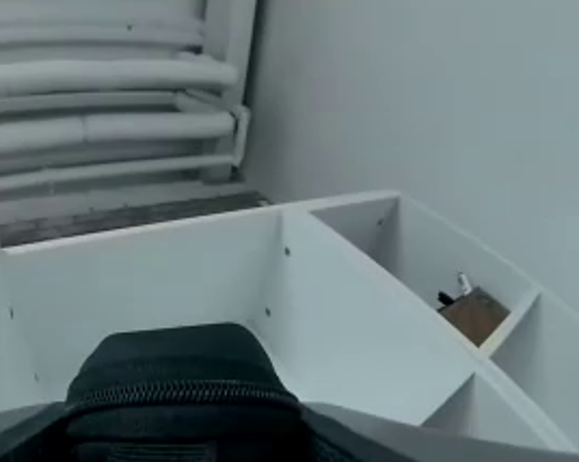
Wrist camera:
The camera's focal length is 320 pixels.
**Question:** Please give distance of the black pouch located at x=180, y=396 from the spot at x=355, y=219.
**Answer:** 55.1 centimetres

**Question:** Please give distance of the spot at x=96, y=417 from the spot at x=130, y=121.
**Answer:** 92.8 centimetres

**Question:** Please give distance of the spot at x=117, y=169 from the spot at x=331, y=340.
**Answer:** 80.2 centimetres

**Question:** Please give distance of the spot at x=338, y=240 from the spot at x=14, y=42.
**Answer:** 121.2 centimetres

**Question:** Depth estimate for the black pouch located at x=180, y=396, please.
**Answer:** 8.1 centimetres

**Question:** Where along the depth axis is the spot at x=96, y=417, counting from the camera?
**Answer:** 7.6 centimetres

